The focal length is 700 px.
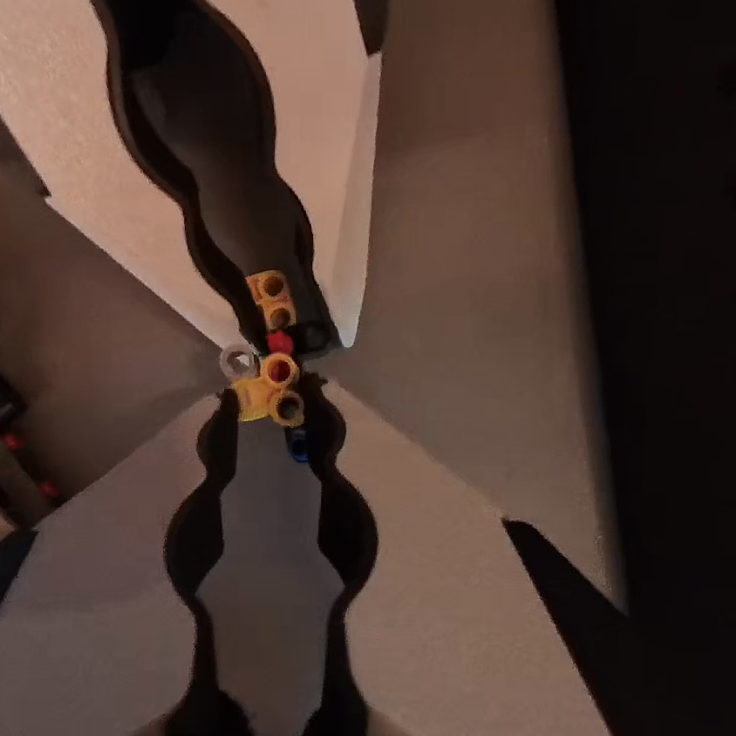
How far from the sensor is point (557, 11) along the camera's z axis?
0.18 metres

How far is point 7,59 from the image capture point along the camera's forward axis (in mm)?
121

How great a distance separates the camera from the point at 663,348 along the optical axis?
157mm

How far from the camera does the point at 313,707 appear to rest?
0.543 ft

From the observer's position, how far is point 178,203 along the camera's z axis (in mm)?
139

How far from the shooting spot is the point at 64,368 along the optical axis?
0.18m

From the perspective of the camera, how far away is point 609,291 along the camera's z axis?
16.6 centimetres

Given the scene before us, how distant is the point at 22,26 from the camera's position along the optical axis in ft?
0.39

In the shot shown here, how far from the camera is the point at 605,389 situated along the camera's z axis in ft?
0.56
